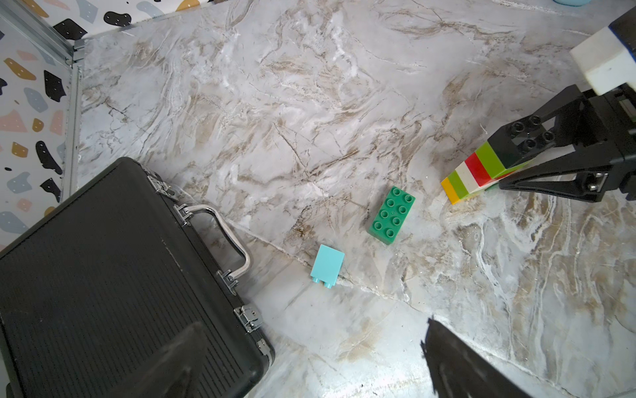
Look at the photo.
Judging by the image, how wide do you think the loose green brick is? Give it in centimeters. Format: JSON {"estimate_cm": 3.2}
Tell me the actual length of the loose green brick. Give it in centimeters. Format: JSON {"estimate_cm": 6.8}
how far away is the loose green brick from the camera in this shot
Give it in centimeters. Format: JSON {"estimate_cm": 27.9}
